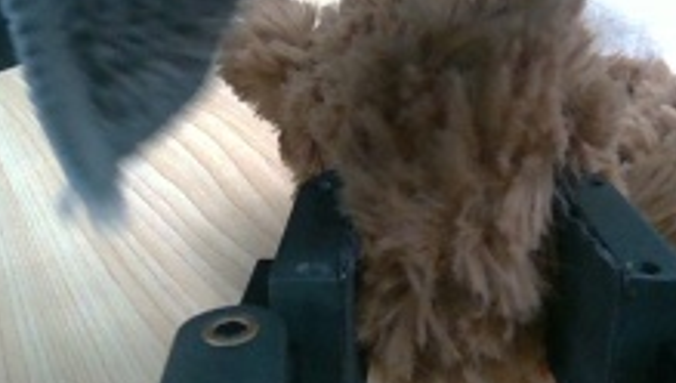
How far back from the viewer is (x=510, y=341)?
8.3cm

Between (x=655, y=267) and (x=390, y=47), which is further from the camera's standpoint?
(x=390, y=47)

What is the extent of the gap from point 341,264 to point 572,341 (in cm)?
3.0

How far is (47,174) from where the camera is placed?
1.089 feet

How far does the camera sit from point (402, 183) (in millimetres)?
86

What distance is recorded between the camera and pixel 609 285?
7.1 centimetres

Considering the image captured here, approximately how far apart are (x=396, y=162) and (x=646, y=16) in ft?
1.219

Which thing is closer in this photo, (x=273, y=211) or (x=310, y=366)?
(x=310, y=366)

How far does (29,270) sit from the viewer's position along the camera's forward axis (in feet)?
0.914

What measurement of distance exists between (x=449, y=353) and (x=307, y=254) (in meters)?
0.021

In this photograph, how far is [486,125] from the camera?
0.085 meters

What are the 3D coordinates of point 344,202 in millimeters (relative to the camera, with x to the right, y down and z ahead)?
(1, 1, 88)

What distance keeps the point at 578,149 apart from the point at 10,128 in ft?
1.152

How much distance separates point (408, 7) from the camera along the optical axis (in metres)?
0.095

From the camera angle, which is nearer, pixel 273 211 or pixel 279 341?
pixel 279 341

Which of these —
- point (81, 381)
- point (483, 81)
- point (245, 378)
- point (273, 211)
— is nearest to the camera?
point (245, 378)

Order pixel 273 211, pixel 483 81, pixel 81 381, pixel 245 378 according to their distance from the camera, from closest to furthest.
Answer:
pixel 245 378 → pixel 483 81 → pixel 81 381 → pixel 273 211

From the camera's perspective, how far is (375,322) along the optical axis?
8.3cm

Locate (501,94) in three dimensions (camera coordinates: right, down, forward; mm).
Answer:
(21, -13, 86)

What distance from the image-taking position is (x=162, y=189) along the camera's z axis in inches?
12.32

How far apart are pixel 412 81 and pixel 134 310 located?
19.5 cm

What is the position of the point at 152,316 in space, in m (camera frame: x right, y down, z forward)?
(-0.067, 0.045, 0.251)
